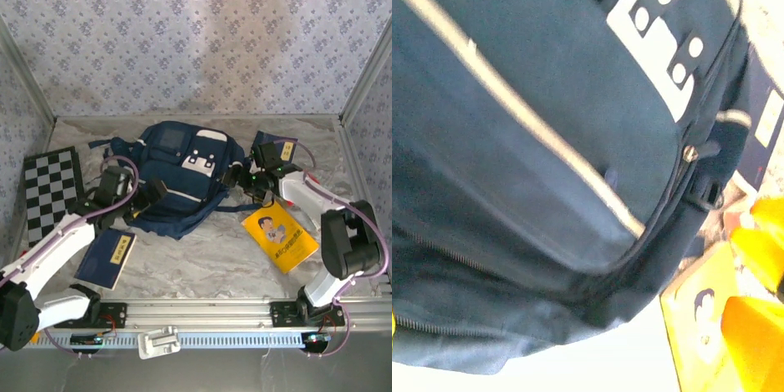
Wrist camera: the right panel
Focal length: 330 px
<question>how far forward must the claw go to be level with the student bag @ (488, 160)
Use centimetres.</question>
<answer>9.7 centimetres more.</answer>
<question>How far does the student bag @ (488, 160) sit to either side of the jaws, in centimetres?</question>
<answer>3.6 centimetres to the left, roughly.</answer>
